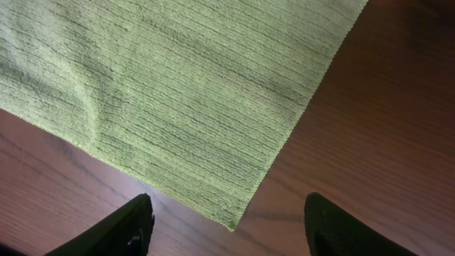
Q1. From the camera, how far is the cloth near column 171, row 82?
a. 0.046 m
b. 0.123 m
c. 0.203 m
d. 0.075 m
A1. c

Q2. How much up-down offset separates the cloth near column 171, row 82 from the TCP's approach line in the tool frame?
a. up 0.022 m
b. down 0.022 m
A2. a

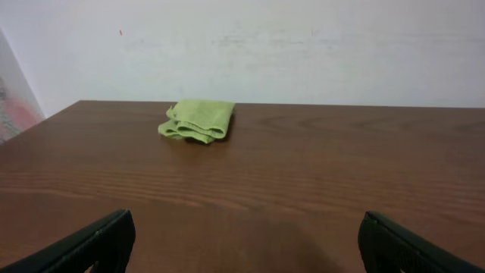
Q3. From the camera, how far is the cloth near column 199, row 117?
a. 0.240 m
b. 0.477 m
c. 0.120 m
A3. b

